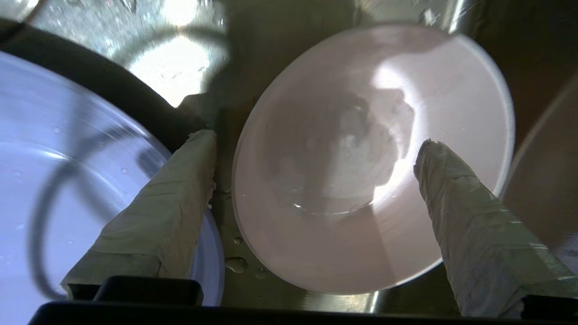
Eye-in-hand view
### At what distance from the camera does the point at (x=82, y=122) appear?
0.126 m

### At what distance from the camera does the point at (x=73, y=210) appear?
0.144 m

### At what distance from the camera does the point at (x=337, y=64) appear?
0.142 m

